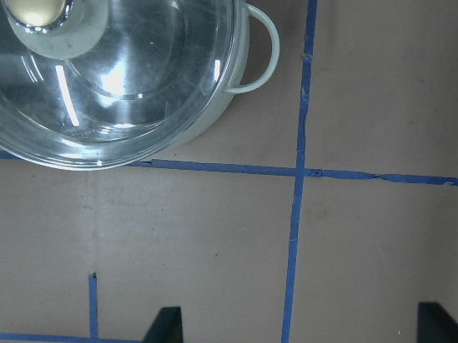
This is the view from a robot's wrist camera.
Operator: Say how the jaws should travel, in their own frame, to arrive at the lid seen at x=134, y=73. In inches, please. Round it. Return JSON. Use signs: + is right and down and forward.
Robot: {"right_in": -5, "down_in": -5, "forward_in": 7}
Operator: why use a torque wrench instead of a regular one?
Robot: It lets you tighten a fastener to a specified torque so it's neither too loose nor overtightened.
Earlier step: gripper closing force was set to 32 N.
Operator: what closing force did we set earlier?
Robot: The gripper closing force was set to 32 N.
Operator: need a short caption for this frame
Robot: Lidded pot on a taped surface
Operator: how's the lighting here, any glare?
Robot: Well lit, with bright reflections on the glass
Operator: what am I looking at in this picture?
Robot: A wrist-camera view of a pale pot with a clear lid at the upper left, on a grey-brown surface marked with blue tape lines, with dark gripper tips at the bottom edge.
